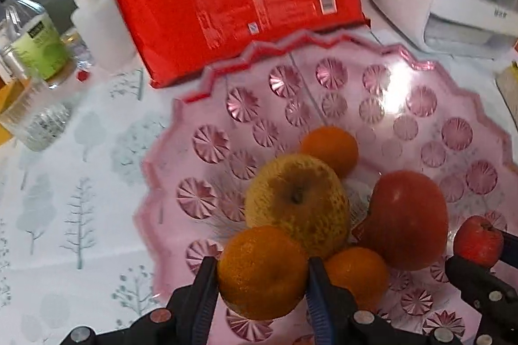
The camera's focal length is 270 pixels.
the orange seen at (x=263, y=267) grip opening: 36 mm
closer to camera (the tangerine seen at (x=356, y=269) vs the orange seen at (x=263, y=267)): the orange
